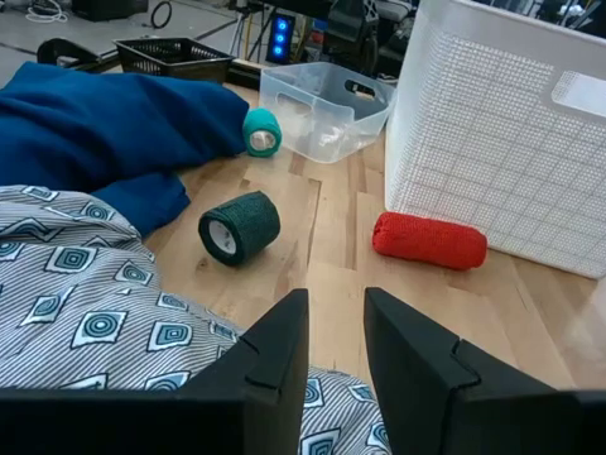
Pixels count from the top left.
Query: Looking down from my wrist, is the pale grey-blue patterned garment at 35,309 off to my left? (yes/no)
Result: Yes.
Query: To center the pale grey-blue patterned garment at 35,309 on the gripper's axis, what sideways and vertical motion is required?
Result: Left: 11.6 cm, down: 2.9 cm.
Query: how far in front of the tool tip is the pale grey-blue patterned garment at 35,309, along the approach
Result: 4.4 cm.
